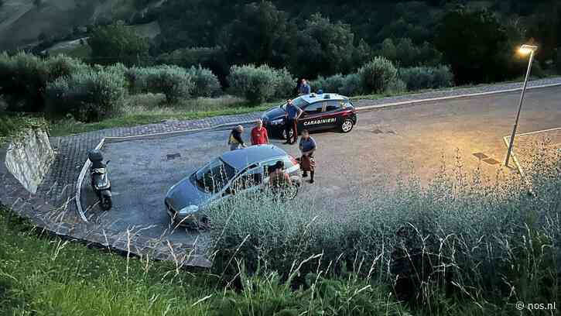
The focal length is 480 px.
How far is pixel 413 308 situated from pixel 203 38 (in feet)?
231

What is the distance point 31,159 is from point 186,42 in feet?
203

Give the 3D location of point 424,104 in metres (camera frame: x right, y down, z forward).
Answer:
(6.28, -2.31, 20.97)

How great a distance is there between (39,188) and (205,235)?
7.39 m

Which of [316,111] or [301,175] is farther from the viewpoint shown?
[316,111]

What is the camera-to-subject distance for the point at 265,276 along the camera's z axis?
18.7 feet

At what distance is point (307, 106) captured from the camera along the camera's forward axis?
16781 millimetres

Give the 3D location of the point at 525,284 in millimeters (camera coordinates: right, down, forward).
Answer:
(2682, 1383, 5250)

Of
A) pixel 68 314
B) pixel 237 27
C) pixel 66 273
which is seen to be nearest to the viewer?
pixel 68 314

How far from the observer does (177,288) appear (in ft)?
19.9

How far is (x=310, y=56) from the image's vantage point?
38500mm

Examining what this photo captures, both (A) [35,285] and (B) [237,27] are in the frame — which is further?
(B) [237,27]

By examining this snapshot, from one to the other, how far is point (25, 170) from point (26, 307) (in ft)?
29.2

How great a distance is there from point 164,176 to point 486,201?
31.0ft

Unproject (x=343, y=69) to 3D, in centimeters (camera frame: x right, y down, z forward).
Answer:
(509, -711, 3853)

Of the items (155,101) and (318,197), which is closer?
(318,197)

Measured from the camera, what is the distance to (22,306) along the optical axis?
4.70m

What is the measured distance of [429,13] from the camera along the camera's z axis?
209 ft

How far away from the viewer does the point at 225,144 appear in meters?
16.5

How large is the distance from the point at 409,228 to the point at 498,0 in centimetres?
6516

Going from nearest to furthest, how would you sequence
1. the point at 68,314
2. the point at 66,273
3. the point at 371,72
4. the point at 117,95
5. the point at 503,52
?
the point at 68,314, the point at 66,273, the point at 117,95, the point at 371,72, the point at 503,52

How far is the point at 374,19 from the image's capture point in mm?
64625

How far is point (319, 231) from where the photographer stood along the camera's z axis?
22.9 ft
